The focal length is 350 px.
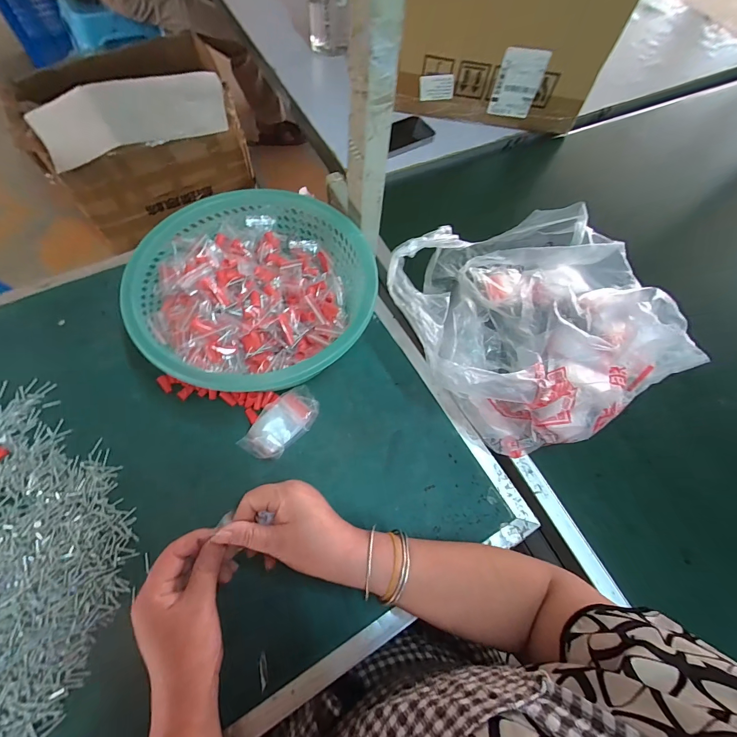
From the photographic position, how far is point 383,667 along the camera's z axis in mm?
399

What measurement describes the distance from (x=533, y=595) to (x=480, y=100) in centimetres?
82.2

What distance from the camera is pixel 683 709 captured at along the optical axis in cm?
18.6

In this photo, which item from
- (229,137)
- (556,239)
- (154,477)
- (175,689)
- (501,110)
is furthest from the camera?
(229,137)

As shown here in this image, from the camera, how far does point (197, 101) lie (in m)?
1.146

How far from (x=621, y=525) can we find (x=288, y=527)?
1.355 feet

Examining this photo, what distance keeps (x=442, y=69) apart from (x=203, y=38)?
3.827 ft

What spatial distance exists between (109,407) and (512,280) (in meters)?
0.558

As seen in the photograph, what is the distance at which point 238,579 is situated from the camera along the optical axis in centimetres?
36.2

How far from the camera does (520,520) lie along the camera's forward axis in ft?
1.323

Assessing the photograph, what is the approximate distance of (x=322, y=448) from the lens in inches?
16.64

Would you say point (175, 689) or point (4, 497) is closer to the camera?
point (175, 689)

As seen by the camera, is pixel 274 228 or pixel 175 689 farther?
pixel 274 228

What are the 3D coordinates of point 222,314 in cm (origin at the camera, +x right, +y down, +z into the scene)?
(-16.7, -6.2, 40.4)

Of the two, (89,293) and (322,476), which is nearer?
(322,476)

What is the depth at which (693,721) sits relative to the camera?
0.180m

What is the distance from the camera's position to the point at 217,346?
394mm

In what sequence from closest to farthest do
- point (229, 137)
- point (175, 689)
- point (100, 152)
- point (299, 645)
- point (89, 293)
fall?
point (175, 689)
point (299, 645)
point (89, 293)
point (100, 152)
point (229, 137)

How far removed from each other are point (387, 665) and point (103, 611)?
303mm

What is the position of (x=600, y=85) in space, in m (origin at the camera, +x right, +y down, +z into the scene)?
(0.743, -0.905, 1.130)

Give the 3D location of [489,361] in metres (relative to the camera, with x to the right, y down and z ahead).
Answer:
(0.163, -0.009, 0.474)

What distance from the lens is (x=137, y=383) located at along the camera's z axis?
0.440 meters

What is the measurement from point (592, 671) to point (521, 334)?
1.103ft
